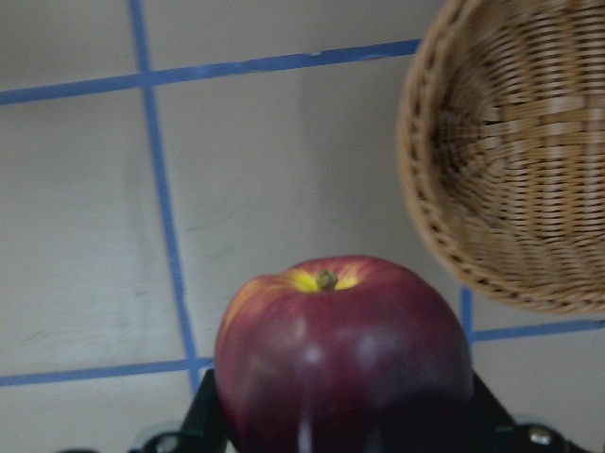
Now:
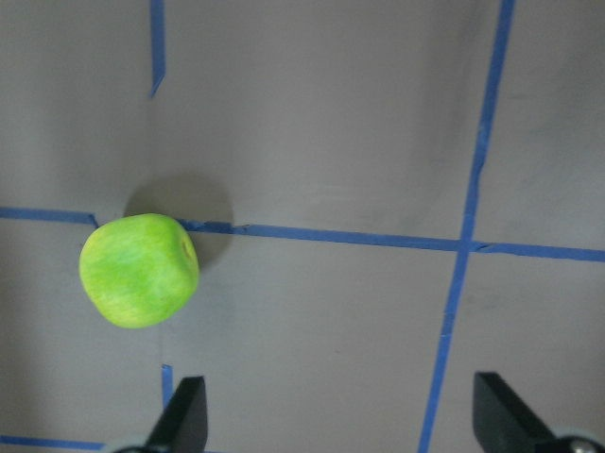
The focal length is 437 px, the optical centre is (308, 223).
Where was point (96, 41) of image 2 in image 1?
out of view
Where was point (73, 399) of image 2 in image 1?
out of view
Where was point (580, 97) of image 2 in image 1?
[249, 221]
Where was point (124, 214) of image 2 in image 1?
out of view
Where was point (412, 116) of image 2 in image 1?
[107, 260]
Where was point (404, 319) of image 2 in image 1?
hidden
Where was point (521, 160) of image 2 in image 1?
[216, 282]
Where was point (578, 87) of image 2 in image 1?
[243, 213]
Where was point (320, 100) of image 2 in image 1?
[25, 259]
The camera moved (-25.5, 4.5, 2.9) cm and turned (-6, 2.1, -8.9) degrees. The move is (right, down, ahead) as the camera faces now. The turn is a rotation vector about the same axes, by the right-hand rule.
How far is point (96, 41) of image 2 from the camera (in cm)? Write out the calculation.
Match in image 1: out of view, so can't triangulate
Estimated depth ≈ 31.1 cm
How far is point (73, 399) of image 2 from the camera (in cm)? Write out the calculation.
Match in image 1: out of view, so can't triangulate
Estimated depth ≈ 41.1 cm
